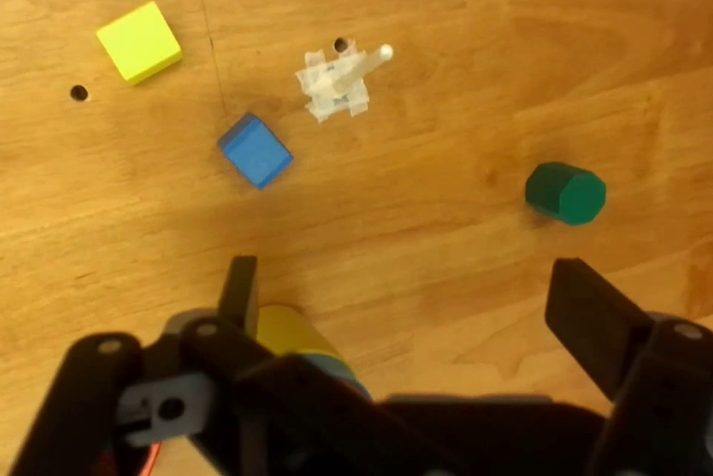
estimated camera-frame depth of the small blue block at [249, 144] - 31.4 centimeters
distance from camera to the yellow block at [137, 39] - 28.2 centimeters
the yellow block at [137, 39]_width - 3.4 centimeters
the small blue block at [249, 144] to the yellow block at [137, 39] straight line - 8.1 centimeters
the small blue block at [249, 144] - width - 3.9 centimeters
